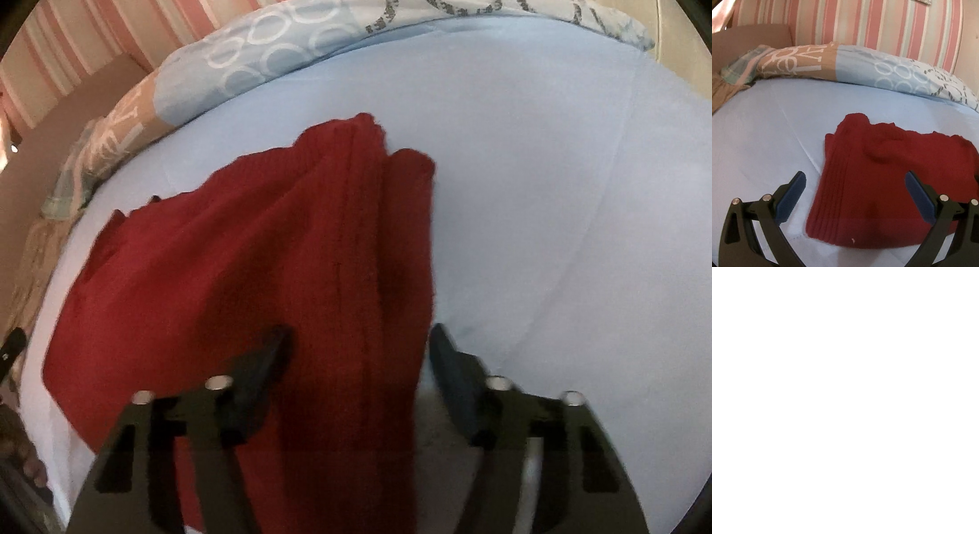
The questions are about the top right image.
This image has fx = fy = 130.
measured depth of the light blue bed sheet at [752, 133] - 28 centimeters
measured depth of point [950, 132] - 34 centimeters
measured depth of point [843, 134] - 26 centimeters
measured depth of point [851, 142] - 25 centimeters
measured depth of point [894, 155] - 22 centimeters
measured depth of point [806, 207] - 16 centimeters
